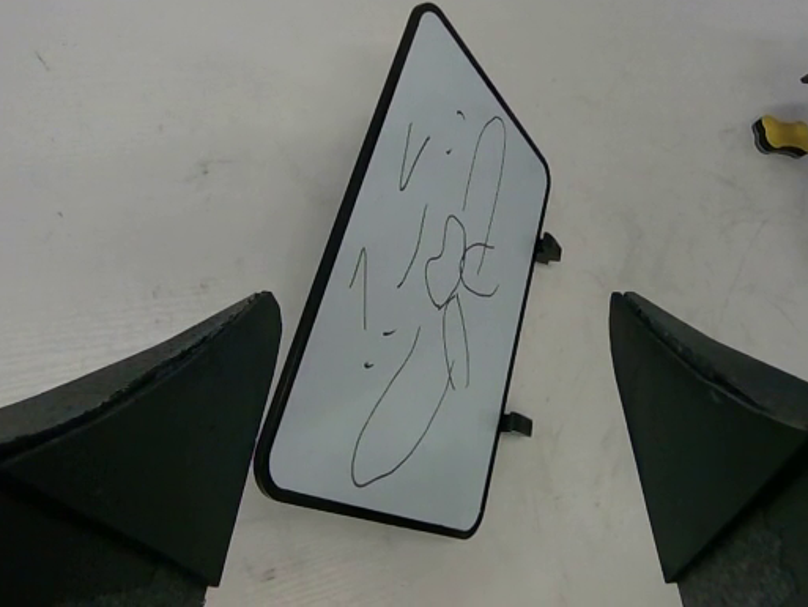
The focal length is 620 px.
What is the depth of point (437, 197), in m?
0.388
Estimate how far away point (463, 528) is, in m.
0.400
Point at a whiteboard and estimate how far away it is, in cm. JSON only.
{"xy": [380, 432], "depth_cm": 33.3}
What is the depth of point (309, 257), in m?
0.459
